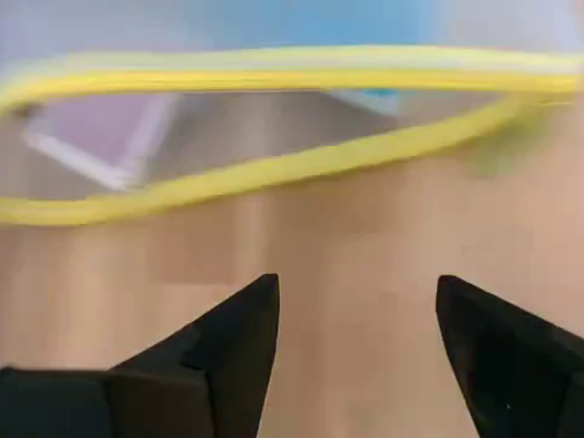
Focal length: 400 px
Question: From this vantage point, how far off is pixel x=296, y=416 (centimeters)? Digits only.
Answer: 17.9

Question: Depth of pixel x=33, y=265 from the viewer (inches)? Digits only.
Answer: 9.4

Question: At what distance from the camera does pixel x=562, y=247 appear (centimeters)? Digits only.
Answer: 16.2

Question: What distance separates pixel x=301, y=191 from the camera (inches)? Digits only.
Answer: 7.9

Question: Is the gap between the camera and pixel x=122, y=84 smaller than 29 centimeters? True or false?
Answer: True

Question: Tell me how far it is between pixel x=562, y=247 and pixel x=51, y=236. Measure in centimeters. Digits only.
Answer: 26.7

